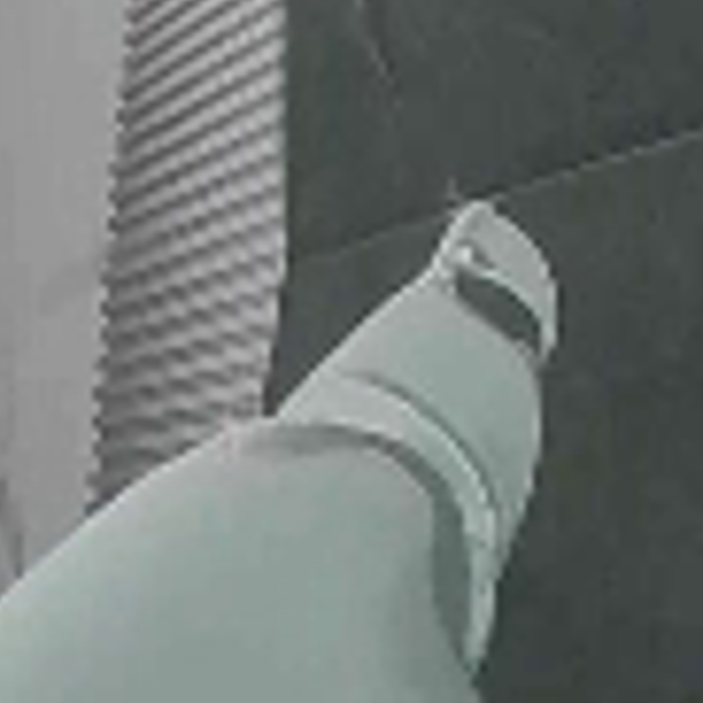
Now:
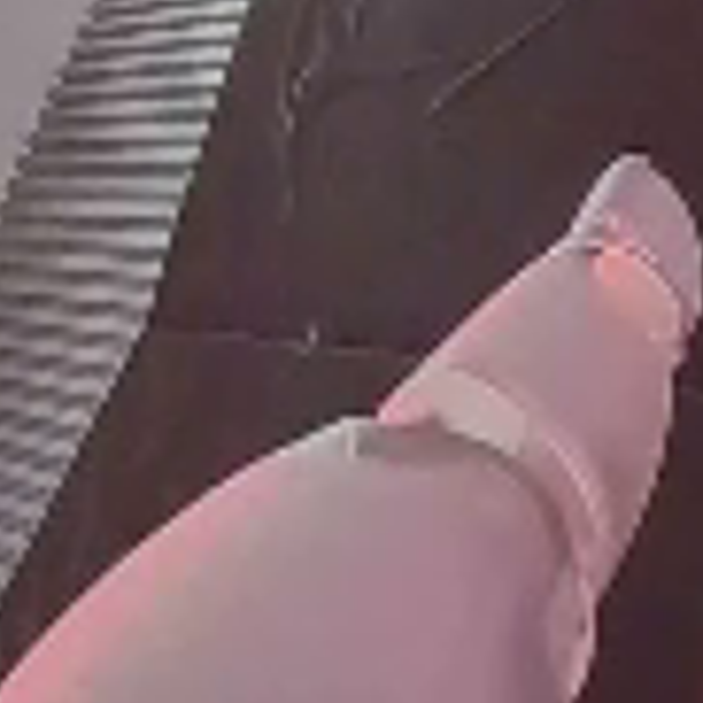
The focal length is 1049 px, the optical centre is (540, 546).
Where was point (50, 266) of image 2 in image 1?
[176, 254]
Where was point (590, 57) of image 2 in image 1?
out of view
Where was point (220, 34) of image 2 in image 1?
out of view
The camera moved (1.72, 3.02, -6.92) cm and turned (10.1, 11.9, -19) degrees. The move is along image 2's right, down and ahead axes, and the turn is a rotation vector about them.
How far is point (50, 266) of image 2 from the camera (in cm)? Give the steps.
In image 1: (176, 254)
Lens distortion: too large to triangulate
Depth by eye: about 133.6 cm
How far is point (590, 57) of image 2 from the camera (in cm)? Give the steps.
In image 1: out of view, so can't triangulate
Depth by eye: about 97.9 cm
